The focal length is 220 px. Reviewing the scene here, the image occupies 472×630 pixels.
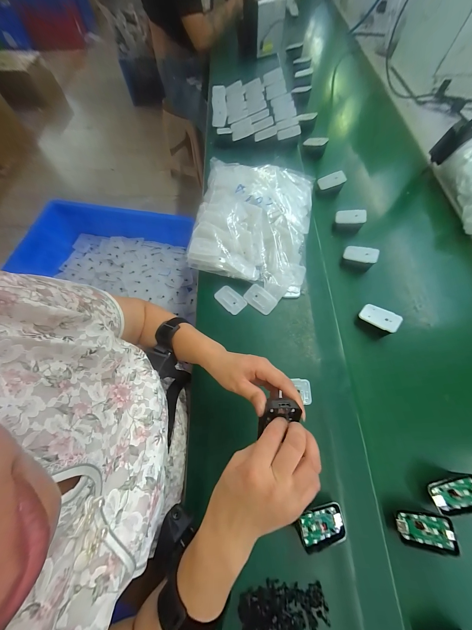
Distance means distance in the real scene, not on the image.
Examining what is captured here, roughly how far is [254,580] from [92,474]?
1.023ft

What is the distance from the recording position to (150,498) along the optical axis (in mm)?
220

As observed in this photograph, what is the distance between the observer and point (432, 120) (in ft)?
2.429

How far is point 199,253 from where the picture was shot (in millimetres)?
462

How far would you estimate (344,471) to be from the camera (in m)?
0.361

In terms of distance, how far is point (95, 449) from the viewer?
7.46 inches

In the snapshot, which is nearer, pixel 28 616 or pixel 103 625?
pixel 28 616

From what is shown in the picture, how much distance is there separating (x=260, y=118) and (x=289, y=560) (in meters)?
0.988

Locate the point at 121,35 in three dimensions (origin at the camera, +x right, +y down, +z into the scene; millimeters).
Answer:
(-647, -1576, 1222)

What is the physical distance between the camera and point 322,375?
41.3 cm

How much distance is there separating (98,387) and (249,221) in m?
0.420

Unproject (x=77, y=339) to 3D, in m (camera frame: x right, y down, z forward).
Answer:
(-0.147, 0.023, 0.201)

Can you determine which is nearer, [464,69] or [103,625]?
[103,625]

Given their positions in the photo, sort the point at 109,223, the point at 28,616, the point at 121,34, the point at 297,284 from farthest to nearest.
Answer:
the point at 121,34
the point at 109,223
the point at 297,284
the point at 28,616

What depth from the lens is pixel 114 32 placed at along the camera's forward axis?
1210 millimetres

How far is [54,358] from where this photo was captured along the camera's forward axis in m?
0.188

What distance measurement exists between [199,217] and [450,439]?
0.837 metres

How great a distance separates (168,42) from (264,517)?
1.473 metres

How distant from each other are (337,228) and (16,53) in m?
2.091

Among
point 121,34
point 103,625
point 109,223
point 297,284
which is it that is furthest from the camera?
point 121,34

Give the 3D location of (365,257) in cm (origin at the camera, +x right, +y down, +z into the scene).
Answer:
(28.4, -12.6, 47.6)

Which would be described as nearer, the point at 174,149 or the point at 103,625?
the point at 103,625

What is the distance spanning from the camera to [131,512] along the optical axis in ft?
0.681
